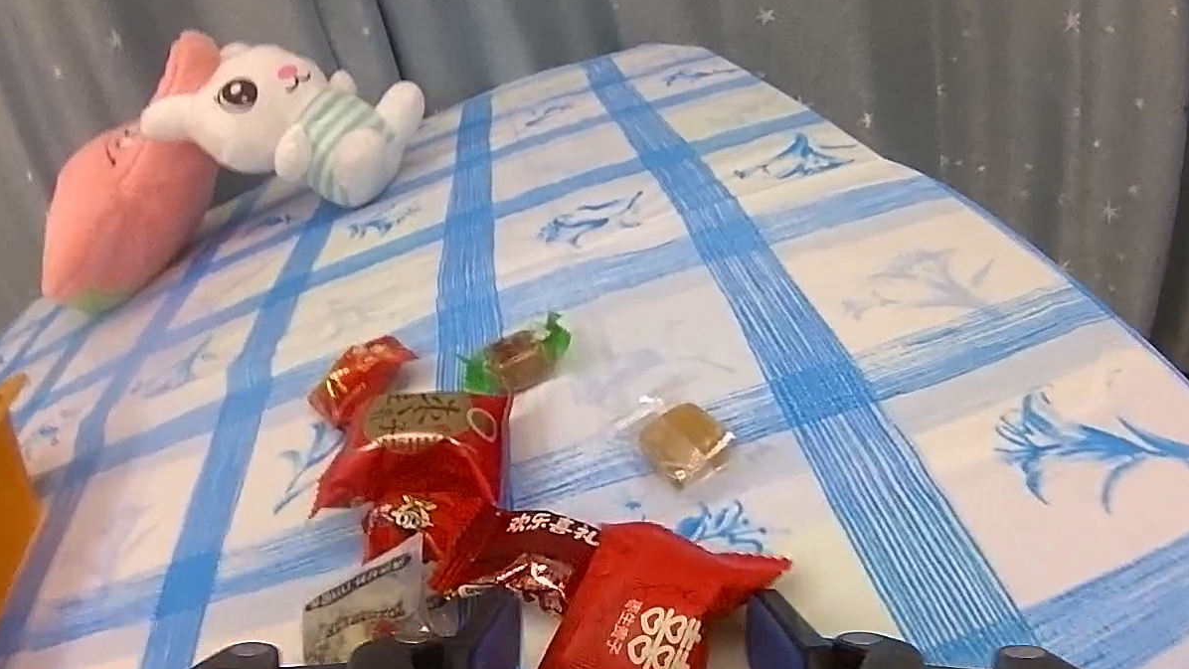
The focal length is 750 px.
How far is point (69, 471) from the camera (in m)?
0.322
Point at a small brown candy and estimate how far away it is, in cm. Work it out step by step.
Location: (685, 441)
Endpoints: (651, 463), (716, 421)
Size in the image = √((716 - 651)² + (463 - 421)²) = 77 px
Real size ≈ 2.3 cm
Depth = focal length · real size / size in the image = 750 · 2.3 / 77 = 22.4 cm
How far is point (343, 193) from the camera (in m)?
0.463
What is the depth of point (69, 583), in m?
0.252
